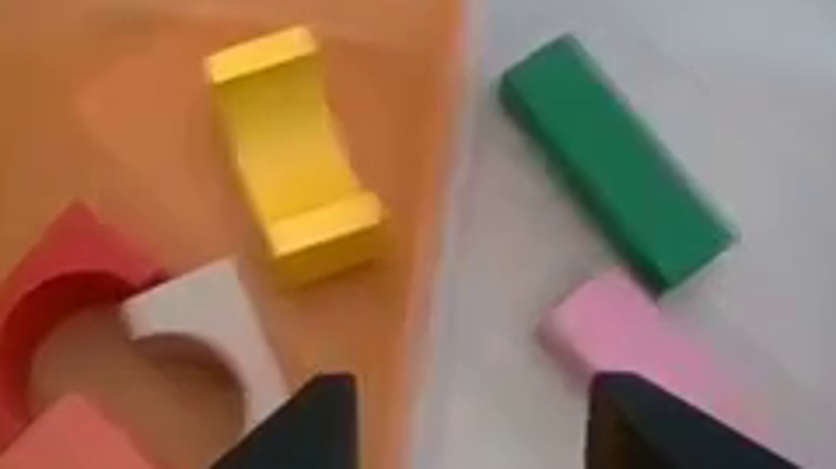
Estimate where the green bar is relative to the camera in 3D, returning x, y, z in m with axes x right, y down, z forward. [0.064, -0.021, 0.318]
